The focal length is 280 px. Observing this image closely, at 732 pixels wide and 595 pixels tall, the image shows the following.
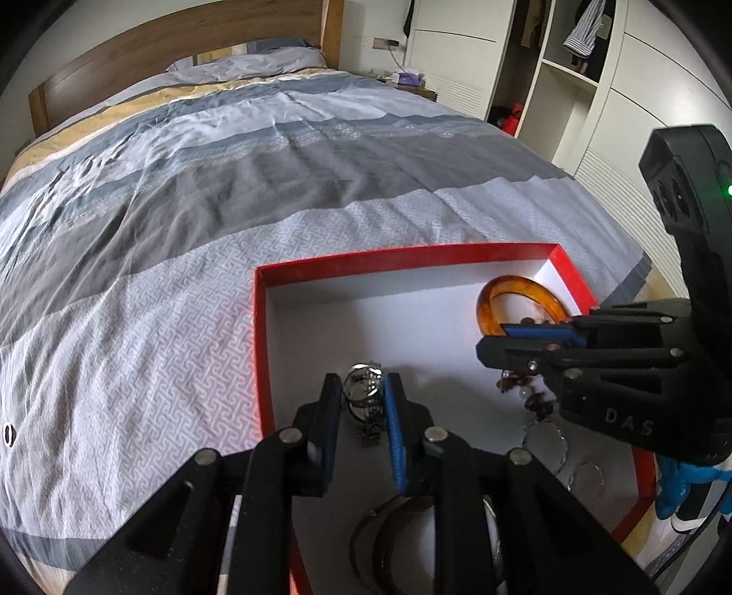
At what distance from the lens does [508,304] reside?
0.175 meters

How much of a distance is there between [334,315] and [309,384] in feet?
0.138

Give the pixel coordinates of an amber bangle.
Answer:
[517,286]

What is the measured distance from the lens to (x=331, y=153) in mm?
285

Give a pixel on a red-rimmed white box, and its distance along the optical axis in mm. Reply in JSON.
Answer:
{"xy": [389, 254], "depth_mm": 144}

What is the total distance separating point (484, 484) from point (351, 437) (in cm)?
7.3

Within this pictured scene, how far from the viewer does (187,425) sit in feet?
0.373

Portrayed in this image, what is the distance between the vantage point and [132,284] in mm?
158

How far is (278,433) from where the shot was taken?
0.077m

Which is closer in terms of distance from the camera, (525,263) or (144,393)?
(144,393)

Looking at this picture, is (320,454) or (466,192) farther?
(466,192)

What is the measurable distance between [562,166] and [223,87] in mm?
1785

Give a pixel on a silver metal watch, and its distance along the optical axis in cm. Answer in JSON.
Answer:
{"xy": [364, 389], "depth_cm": 12.7}

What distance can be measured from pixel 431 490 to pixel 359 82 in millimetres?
984

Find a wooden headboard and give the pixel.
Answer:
(183, 51)

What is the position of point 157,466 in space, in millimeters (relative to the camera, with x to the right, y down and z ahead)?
(-104, 80, 97)

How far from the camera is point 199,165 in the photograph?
26.5 centimetres

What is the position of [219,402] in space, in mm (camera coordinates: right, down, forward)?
(-72, 48, 124)

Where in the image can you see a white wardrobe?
(572, 69)

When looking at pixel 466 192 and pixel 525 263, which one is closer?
pixel 525 263

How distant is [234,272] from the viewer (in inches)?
6.73

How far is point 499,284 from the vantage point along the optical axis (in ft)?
0.568
